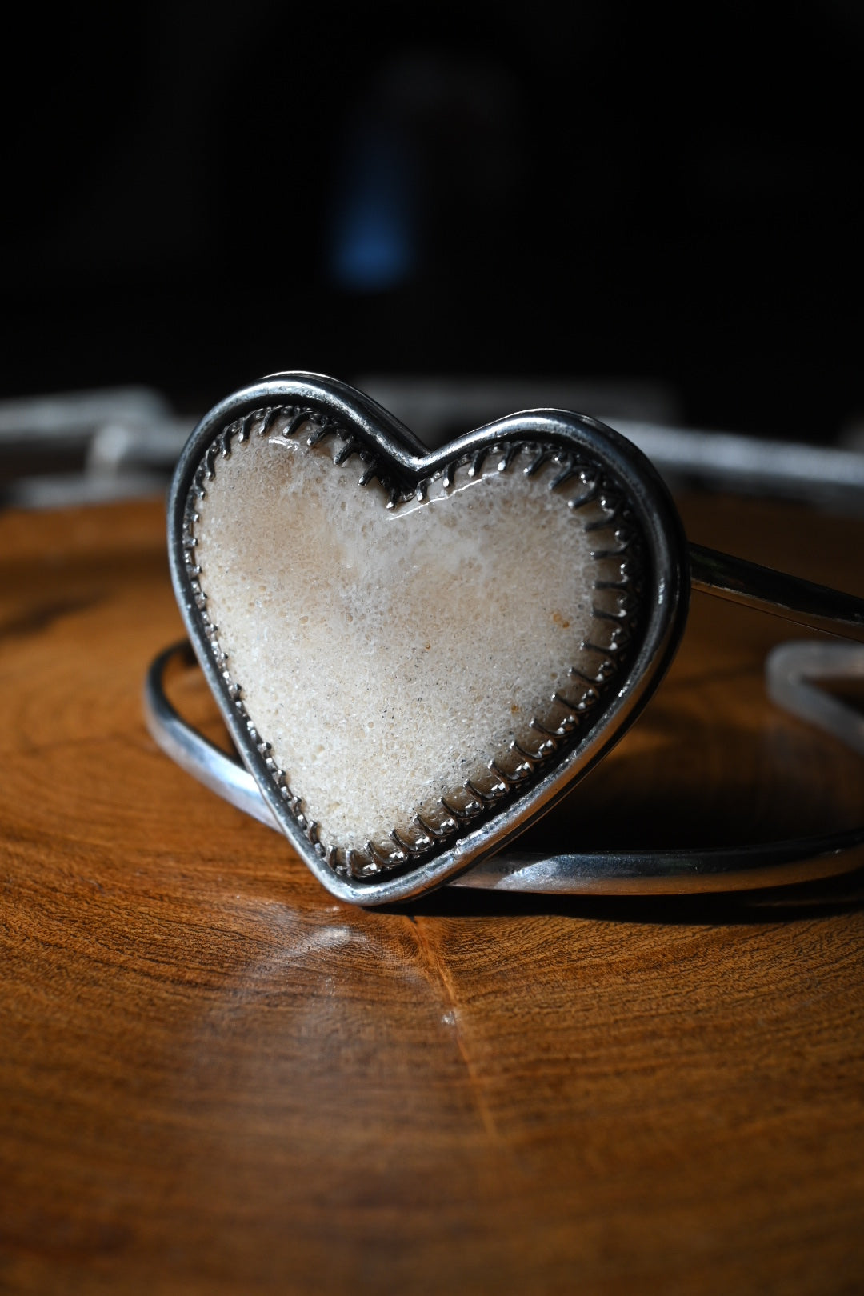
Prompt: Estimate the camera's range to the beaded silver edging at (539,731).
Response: I'd estimate 10.7 centimetres.

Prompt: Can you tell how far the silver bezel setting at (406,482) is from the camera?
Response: Somewhere near 10.9 centimetres.

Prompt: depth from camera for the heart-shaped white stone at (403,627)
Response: Estimated at 10.9 centimetres.

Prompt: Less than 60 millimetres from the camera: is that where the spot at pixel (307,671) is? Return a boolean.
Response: false

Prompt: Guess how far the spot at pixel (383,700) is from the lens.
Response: I'd say 11.0 centimetres.

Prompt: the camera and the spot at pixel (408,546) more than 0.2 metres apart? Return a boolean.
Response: false

